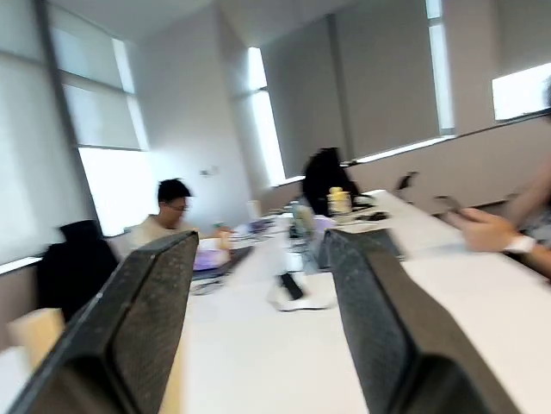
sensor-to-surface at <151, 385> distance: 6.5 centimetres
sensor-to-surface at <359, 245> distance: 7.7 centimetres
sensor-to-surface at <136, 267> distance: 6.7 centimetres
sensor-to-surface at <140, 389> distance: 6.1 centimetres
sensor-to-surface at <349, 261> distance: 7.8 centimetres
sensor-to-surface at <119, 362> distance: 5.4 centimetres
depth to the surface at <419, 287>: 6.2 centimetres
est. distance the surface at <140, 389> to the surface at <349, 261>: 6.3 centimetres
